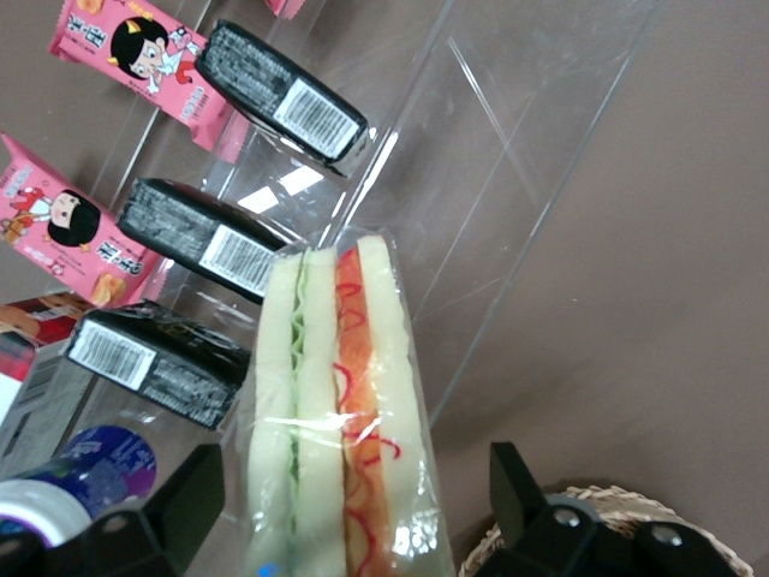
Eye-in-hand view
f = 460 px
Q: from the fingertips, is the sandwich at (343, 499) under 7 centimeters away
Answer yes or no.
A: yes
